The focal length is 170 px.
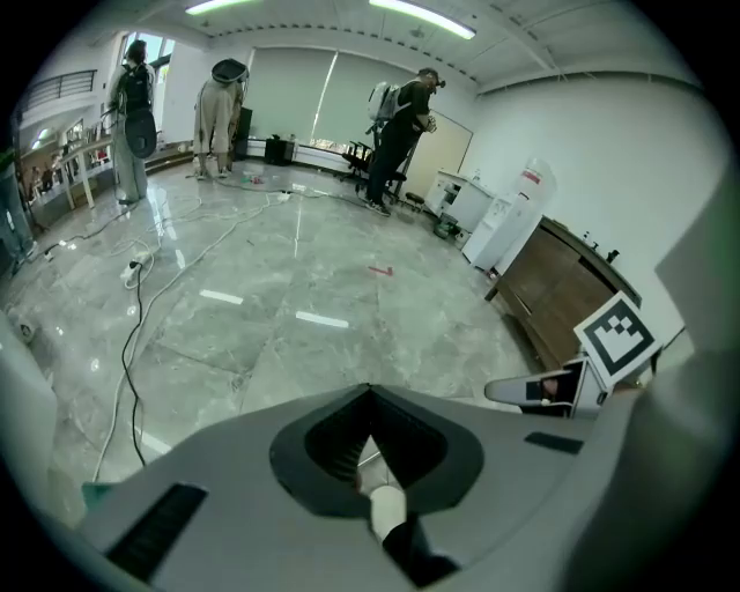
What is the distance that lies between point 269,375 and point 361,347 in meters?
0.316

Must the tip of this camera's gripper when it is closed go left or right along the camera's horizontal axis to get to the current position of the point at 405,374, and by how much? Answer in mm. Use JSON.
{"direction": "right", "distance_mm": 127}

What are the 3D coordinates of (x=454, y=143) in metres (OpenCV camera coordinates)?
(1.557, -2.759, 2.323)

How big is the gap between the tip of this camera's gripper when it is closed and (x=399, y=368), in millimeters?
544

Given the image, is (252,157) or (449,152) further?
(252,157)

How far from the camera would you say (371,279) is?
933mm

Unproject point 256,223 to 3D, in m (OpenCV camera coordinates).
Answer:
(-0.737, -0.492, 0.990)

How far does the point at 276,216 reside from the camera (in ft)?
3.732

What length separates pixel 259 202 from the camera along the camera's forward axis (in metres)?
1.235

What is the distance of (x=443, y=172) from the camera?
2.186 metres

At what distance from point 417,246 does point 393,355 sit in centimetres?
116.5

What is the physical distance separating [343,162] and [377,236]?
2.933 m

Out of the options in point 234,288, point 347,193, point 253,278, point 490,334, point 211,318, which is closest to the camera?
point 211,318

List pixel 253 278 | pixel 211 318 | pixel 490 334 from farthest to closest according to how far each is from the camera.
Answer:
pixel 490 334 > pixel 253 278 > pixel 211 318

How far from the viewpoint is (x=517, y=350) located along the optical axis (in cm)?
92.1

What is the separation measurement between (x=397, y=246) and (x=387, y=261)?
309 millimetres

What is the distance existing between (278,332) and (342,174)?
383.9cm

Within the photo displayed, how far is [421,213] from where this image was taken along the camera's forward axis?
2.818 m

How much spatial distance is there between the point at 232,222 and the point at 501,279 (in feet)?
6.344

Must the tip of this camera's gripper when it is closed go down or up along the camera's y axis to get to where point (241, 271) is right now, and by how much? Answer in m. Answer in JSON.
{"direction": "up", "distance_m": 0.174}

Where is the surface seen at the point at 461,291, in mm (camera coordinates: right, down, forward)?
(689, -44, 1188)

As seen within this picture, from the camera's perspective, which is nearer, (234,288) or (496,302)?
(234,288)

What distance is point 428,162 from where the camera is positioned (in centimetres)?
257.4

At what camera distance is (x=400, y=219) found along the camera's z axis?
6.677ft

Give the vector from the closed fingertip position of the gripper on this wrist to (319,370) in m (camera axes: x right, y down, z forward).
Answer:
(-0.157, 0.173, 0.401)

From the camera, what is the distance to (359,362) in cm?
57.2

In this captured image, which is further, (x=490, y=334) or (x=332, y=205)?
(x=332, y=205)
